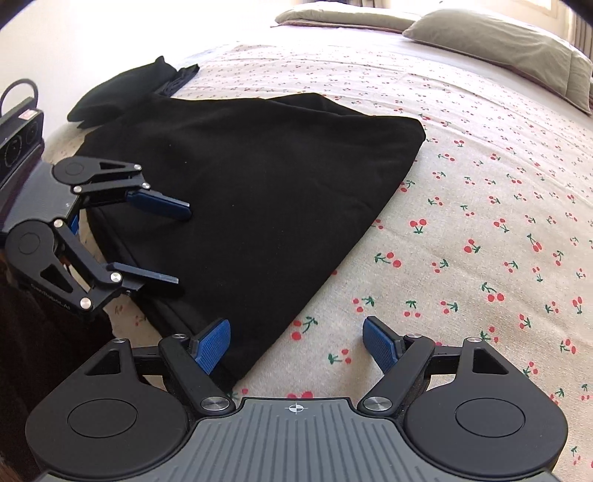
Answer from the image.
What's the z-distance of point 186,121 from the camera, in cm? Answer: Somewhere near 34.1 centimeters.
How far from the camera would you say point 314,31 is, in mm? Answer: 874 millimeters, roughly.
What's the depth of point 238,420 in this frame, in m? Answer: Roughly 0.049 meters.
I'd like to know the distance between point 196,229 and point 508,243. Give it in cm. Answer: Approximately 25.8 centimeters.
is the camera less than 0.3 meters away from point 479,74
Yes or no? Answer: No
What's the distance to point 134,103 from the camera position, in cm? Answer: It's 47.4 centimeters away.
